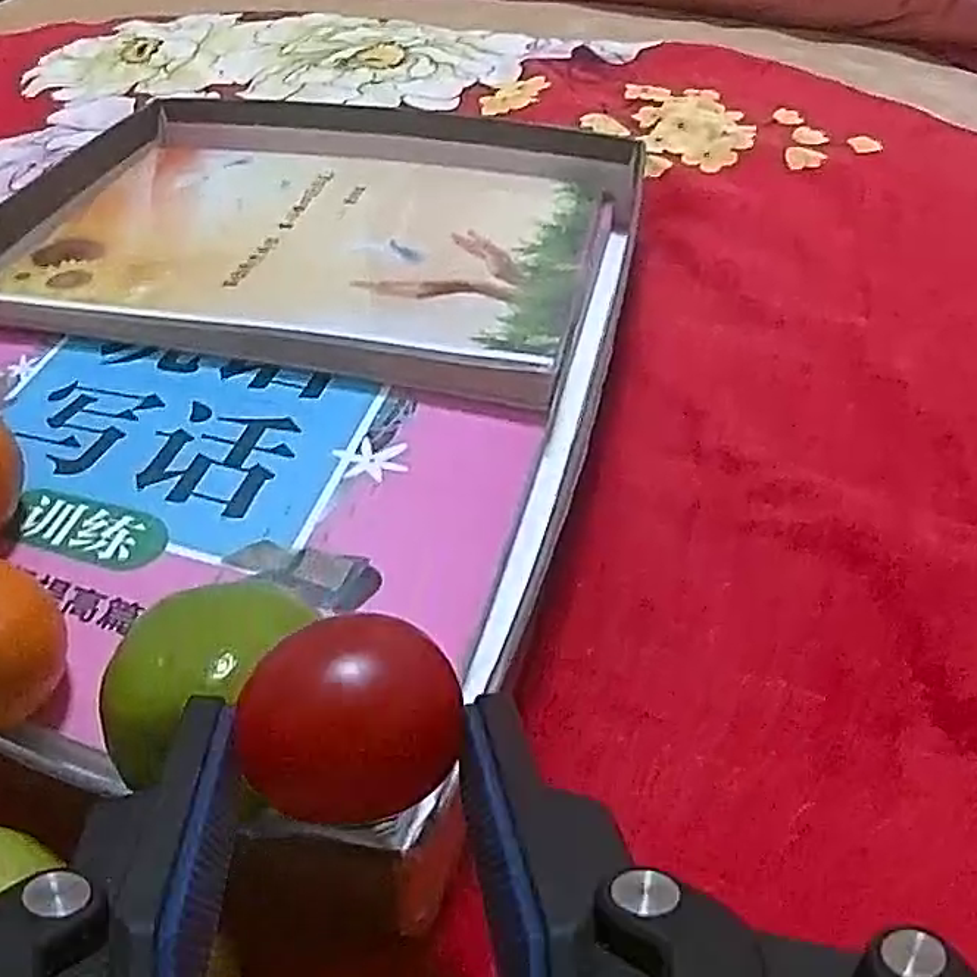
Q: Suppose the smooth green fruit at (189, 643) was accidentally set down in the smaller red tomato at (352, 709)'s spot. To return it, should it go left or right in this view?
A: left
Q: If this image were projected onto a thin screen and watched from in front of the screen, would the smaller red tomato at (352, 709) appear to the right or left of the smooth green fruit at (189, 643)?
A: right
